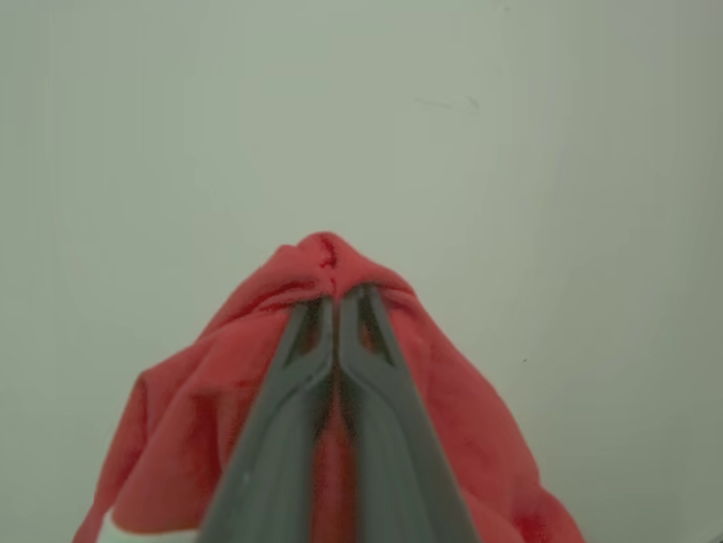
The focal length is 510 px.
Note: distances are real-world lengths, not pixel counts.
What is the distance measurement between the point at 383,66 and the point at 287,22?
97mm

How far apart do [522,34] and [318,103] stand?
0.806ft

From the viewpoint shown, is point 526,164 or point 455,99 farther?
point 526,164

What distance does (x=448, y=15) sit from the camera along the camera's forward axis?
481 mm

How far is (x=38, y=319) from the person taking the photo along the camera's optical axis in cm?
35.9

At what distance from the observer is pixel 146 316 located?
401mm

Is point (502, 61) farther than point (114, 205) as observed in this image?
Yes

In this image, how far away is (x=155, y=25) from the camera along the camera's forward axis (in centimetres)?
35.8

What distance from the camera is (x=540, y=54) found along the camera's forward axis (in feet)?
1.791

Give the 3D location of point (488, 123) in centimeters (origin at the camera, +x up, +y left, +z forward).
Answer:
(15.3, -13.1, 53.1)

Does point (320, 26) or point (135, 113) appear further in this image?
point (320, 26)

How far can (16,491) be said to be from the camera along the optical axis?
369 millimetres

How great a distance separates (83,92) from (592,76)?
535mm

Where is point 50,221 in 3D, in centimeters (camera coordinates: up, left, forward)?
(3.7, 22.6, 35.0)

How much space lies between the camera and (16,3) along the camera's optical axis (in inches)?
12.30

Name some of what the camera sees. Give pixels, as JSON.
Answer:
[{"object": "red garment", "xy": [495, 494]}]

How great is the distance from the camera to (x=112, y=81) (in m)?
0.352

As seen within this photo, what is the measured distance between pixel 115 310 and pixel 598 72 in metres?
0.575
